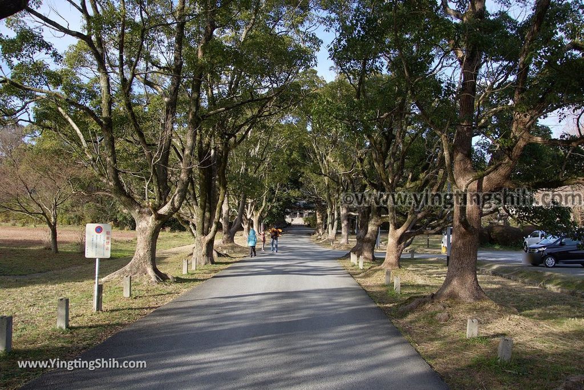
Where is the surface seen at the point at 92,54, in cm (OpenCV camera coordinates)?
(-643, -453, 1430)

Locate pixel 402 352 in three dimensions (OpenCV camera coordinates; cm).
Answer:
(168, 239, 671)

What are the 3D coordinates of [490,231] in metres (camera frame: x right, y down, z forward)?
(17.31, 3.16, 38.72)

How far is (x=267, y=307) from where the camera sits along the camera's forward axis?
984 centimetres

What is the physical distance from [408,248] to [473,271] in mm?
29286

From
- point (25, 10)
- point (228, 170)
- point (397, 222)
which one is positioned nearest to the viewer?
point (25, 10)

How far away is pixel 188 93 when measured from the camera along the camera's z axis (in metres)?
17.2

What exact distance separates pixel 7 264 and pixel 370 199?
1574cm

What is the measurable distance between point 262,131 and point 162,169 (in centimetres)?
1295

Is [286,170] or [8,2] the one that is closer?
[8,2]

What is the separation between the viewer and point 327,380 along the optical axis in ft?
17.7

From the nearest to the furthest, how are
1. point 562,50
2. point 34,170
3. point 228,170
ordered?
point 562,50 < point 34,170 < point 228,170

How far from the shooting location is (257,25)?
15.1 m

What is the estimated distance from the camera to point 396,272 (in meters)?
16.1

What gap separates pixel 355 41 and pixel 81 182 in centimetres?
1940

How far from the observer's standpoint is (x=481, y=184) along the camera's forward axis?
9398 millimetres

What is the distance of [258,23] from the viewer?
15.0m

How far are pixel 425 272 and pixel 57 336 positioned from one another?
15072mm

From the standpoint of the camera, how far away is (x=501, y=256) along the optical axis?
28547 millimetres

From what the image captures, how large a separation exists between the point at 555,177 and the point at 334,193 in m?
30.5

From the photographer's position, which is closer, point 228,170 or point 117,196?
point 117,196

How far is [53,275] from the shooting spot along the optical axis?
16.2m

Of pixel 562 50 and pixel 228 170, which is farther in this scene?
pixel 228 170
